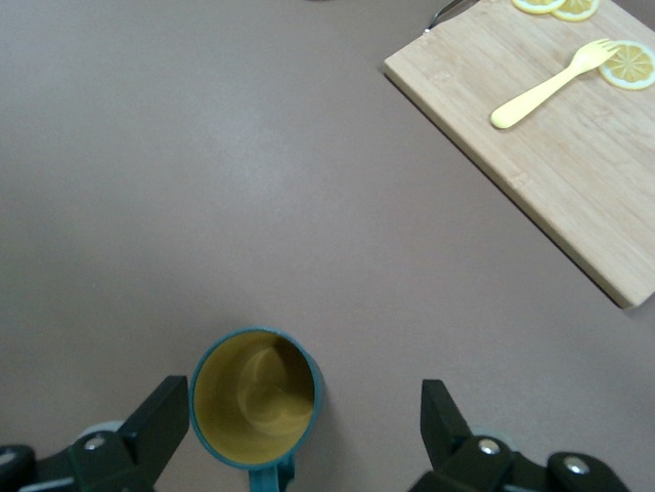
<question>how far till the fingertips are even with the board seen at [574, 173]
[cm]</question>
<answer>The board seen at [574, 173]: 21.1 centimeters.</answer>
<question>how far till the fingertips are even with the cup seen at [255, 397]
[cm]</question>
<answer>The cup seen at [255, 397]: 16.4 centimeters.</answer>
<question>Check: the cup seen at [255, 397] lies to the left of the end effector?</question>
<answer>yes</answer>
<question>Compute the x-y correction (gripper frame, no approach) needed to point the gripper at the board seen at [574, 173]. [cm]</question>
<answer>You'd move 23.6 centimeters to the right and 11.5 centimeters up.</answer>
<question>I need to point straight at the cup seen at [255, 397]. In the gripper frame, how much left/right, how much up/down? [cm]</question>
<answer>To center the cup seen at [255, 397] on the tool axis, the gripper moves 5.4 centimeters to the left and 7.6 centimeters down.</answer>
